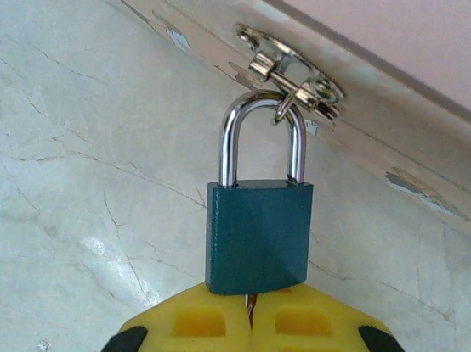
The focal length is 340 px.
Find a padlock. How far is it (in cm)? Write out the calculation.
Pixel: (258, 218)
Opposite edges: (208, 191), (312, 193)
Span in the image = √((312 − 208)² + (193 − 191)²) = 104 px
Real span ≈ 2.4 cm
Depth = focal length × real span / span in the image = 340 × 2.4 / 104 = 7.8 cm
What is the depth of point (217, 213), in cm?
7.1
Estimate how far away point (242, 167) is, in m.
0.134
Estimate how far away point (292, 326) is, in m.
0.073
